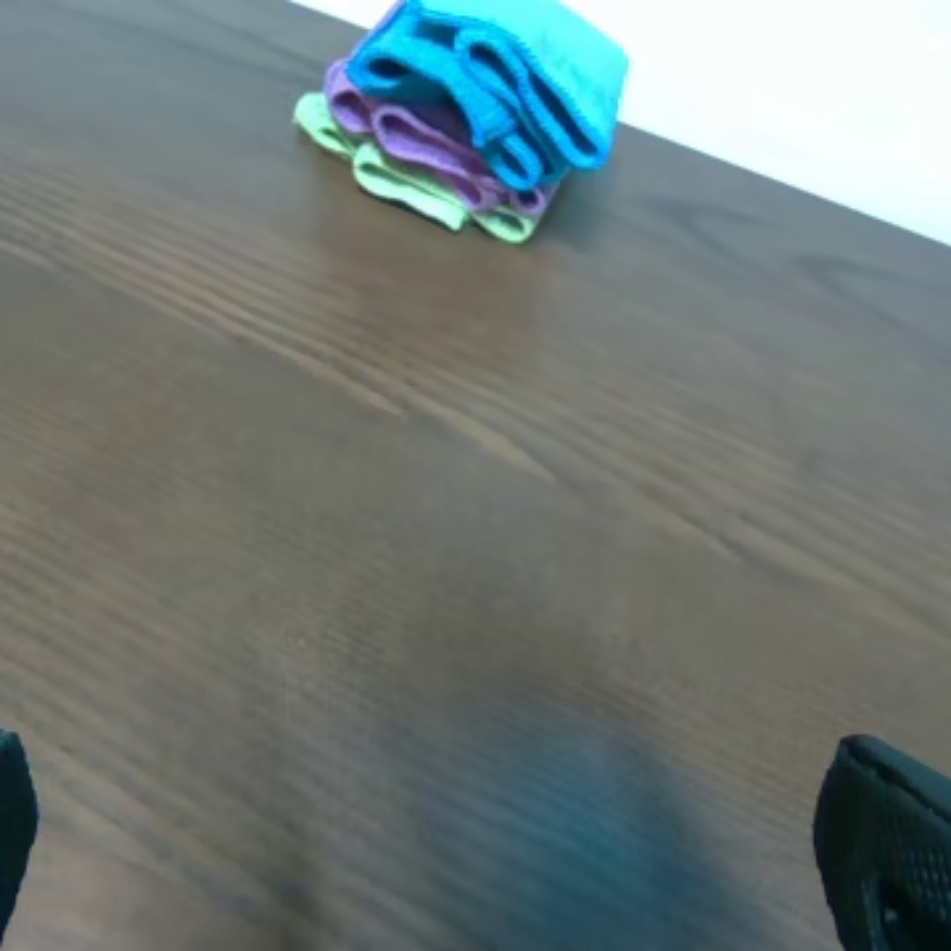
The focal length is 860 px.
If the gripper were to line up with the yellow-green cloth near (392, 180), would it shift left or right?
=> left
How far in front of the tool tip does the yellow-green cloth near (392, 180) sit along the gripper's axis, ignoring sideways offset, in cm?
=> 38
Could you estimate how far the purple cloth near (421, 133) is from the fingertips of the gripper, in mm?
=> 359
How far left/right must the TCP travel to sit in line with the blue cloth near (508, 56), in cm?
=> 4 to the right
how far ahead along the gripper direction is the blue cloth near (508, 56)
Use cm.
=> 32
